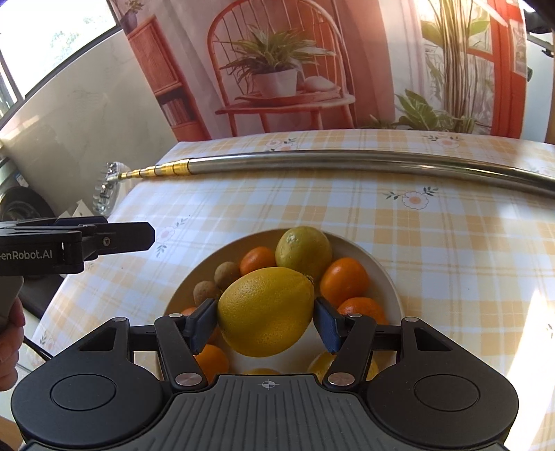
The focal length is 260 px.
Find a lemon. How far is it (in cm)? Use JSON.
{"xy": [264, 311], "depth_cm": 11.2}
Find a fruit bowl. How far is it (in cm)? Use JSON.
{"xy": [295, 359], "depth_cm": 18.3}
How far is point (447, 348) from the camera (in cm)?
6.3
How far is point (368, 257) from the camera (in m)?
0.196
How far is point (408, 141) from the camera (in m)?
0.337
